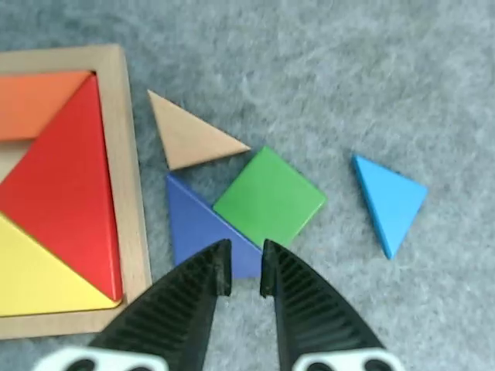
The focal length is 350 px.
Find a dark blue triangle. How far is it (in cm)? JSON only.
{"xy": [194, 227], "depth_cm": 14.7}
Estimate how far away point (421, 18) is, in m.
0.148
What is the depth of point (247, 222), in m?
0.147
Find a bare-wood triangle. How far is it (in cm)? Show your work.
Pixel: (189, 139)
Opposite edges: (170, 169), (199, 118)
Size in the image = √((199 − 170)² + (169 − 118)²) = 59 px
True size ≈ 2.4 cm
Distance from the camera = focal length × true size / size in the image = 350 × 2.4 / 59 = 14.2 cm
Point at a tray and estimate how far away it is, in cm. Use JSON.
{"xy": [128, 154], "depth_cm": 14.4}
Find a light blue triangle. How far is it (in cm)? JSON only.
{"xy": [390, 201], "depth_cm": 14.8}
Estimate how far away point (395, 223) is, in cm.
14.9
